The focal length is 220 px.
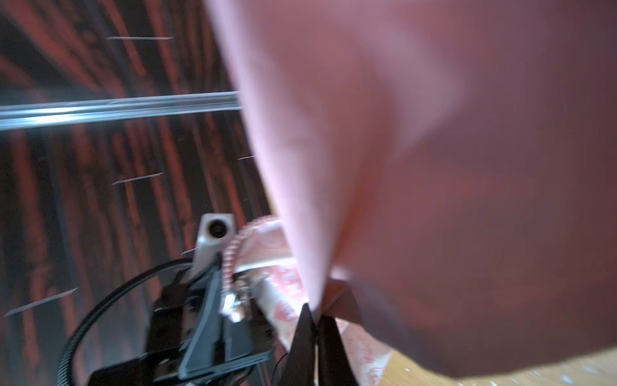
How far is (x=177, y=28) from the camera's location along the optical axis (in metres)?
0.47

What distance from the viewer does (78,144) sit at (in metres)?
0.58

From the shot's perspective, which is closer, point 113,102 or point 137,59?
point 137,59

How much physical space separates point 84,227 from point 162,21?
506 mm

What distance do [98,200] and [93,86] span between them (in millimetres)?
271

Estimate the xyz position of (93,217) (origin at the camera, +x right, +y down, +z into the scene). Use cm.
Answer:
(-57.3, 6.4, 56.0)

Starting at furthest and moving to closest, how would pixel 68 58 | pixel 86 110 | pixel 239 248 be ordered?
pixel 86 110 > pixel 68 58 > pixel 239 248

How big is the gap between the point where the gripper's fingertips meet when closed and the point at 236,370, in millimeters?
121

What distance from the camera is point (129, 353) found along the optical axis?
53.3 cm

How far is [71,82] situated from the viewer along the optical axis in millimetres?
509

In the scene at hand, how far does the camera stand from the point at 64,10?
37.5 cm

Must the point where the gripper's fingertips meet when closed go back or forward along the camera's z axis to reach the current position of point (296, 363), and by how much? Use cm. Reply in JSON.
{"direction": "back", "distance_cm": 3.0}

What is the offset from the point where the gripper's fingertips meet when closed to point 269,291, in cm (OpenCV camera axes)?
(-3.9, 3.4, 10.0)

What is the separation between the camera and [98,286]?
536 mm

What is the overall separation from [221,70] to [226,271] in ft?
2.17

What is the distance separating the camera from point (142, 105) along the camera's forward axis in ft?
2.09

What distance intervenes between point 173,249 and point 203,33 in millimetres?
532

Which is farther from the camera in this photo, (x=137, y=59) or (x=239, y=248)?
(x=137, y=59)

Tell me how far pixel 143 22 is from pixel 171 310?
21.16 inches

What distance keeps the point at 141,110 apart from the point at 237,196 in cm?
36.4

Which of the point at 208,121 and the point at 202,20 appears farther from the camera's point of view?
the point at 208,121

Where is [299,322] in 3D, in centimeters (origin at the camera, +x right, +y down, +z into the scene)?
(-0.6, 4.6, 8.1)

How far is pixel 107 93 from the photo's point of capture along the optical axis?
0.57 meters

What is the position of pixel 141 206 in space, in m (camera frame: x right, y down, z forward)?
(-0.486, 0.040, 0.604)

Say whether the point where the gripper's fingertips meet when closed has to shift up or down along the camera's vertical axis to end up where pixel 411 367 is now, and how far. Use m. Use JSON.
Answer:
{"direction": "down", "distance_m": 0.150}

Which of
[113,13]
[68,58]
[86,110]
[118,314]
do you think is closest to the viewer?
[113,13]

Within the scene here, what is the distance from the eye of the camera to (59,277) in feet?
1.68
